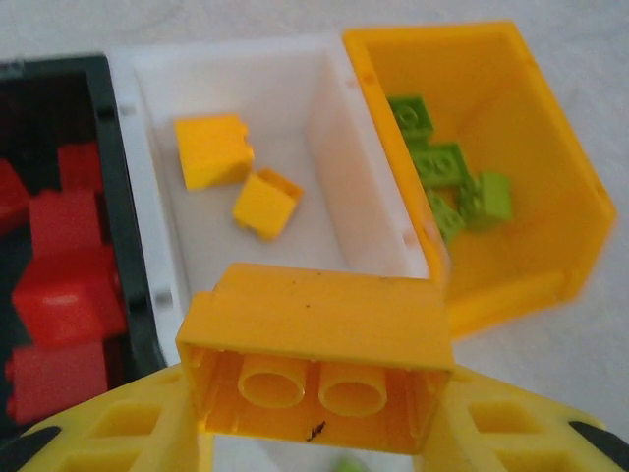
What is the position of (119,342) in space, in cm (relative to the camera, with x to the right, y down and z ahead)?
(-9.8, 5.4, 19.8)

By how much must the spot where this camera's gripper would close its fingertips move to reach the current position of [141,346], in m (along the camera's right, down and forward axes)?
(-0.065, 0.007, 0.054)

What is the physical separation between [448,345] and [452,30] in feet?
0.739

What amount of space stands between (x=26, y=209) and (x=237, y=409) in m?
0.197

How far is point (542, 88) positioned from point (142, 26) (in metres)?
0.277

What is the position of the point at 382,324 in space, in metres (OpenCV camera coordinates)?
(0.014, 0.017, 0.074)

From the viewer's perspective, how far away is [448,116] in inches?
11.78

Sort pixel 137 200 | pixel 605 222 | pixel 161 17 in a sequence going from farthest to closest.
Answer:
1. pixel 161 17
2. pixel 605 222
3. pixel 137 200

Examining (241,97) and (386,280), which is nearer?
(386,280)

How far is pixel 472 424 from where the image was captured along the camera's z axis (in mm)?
62

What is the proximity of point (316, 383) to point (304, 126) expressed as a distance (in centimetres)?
20.9

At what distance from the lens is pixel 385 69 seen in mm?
237

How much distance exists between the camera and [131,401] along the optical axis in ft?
0.231

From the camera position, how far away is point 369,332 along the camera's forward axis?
2.83 inches

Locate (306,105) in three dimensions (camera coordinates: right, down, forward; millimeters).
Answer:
(-2, -84, 247)

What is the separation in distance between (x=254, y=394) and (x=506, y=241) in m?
0.249

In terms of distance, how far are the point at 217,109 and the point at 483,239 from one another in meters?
0.201

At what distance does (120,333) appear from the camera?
0.652ft

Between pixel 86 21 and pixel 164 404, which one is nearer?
pixel 164 404

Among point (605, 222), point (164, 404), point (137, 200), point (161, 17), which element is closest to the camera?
point (164, 404)

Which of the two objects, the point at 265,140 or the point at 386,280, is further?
the point at 265,140

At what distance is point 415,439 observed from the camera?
8.3cm

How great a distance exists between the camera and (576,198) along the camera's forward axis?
22.0cm

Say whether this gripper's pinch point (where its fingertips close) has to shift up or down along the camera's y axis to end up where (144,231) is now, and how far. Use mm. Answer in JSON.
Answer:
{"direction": "up", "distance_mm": 38}

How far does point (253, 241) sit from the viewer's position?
246 millimetres

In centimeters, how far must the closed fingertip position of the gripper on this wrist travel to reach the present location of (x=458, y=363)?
18.9

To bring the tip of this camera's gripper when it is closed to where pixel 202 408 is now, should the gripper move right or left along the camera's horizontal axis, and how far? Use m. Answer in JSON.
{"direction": "left", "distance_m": 0.023}
